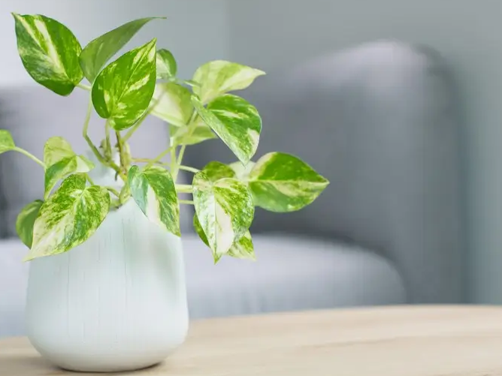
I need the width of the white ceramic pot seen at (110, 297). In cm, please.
12.4 centimeters
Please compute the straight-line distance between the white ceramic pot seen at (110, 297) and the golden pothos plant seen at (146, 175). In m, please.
0.112 meters
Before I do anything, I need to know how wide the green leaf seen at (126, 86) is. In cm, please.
4.7 centimeters
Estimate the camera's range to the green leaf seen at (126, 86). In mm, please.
1069 millimeters
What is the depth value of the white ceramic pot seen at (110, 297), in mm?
1097 millimeters
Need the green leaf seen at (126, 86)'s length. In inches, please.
3.0 inches
